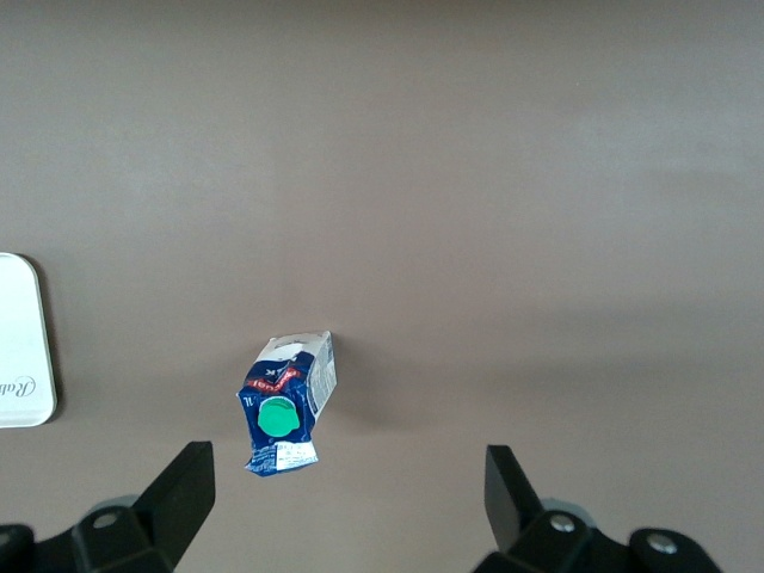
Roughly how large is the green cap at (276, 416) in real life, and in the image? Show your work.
Real size ≈ 3.4 cm
Endpoints: (257, 422), (295, 411)
Apparent size = √((295 - 257)² + (422 - 411)²) = 40 px
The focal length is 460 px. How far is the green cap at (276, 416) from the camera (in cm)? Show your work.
Distance = focal length × real size / apparent size = 460 × 3.4 / 40 = 39.1 cm
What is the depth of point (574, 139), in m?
0.543
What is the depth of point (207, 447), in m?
0.155
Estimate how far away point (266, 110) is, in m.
0.538
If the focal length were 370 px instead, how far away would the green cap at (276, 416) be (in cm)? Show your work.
Distance = focal length × real size / apparent size = 370 × 3.4 / 40 = 31.4 cm
